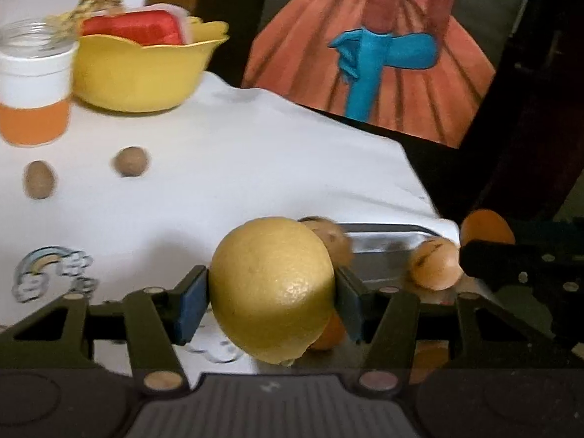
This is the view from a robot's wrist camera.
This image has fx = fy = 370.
<question>Gust hitting the yellow bowl near (120, 75) on its centre-facing side: would it move right or left in the photo?</question>
<answer>left</answer>
<question>Pushing the yellow bowl near (120, 75) from its left side in the image, would it travel toward the edge or the middle of the photo?</question>
<answer>the middle</answer>
<question>Hit the white-and-orange jar from its right side, as seen in the image: would it move toward the picture's middle?</question>
<answer>no</answer>
